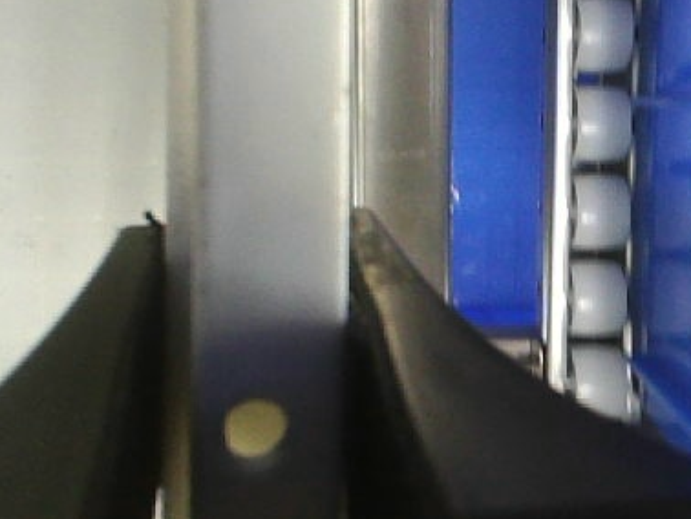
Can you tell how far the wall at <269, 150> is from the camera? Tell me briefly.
Maybe 9.7 cm.
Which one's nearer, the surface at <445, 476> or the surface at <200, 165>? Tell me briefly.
That would be the surface at <445, 476>.
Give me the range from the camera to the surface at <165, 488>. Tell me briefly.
10.0 cm or so.
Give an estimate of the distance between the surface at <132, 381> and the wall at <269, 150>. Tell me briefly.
I'd say 2.7 cm.
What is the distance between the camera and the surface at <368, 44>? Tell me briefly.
The depth is 25.4 cm.
